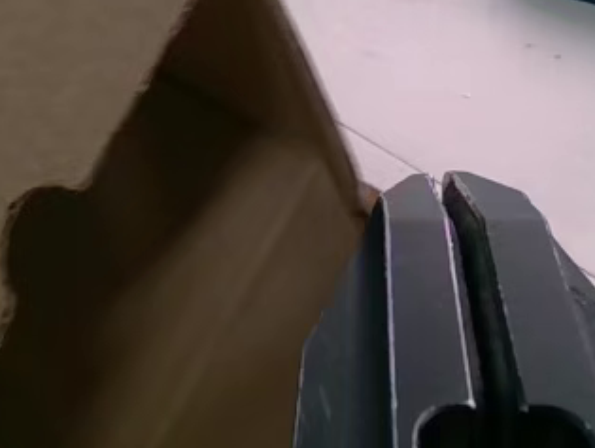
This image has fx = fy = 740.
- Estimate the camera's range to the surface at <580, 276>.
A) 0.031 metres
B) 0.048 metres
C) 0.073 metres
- C) 0.073 metres
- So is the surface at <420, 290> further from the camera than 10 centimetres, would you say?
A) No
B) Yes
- A) No
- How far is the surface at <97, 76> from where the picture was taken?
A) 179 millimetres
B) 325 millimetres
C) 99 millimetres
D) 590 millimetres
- C) 99 millimetres
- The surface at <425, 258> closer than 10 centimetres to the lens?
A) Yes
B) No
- A) Yes
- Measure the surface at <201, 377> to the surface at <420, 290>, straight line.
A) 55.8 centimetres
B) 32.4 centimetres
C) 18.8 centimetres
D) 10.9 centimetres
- D) 10.9 centimetres
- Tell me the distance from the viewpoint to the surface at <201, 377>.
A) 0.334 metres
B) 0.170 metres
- B) 0.170 metres
